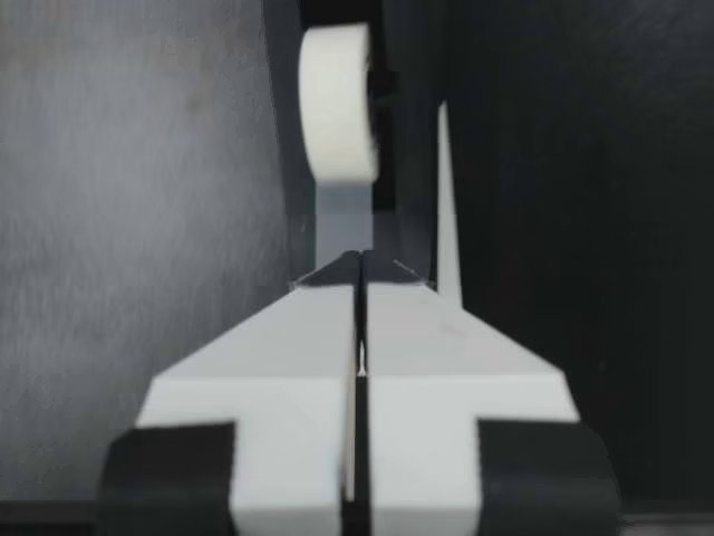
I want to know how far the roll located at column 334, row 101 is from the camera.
0.218 m
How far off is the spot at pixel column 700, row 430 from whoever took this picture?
0.269 m
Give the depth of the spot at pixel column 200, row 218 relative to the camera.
0.294 m
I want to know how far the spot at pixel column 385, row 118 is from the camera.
0.243 m
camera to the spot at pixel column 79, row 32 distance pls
0.296 m
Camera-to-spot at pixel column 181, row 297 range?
0.297 m
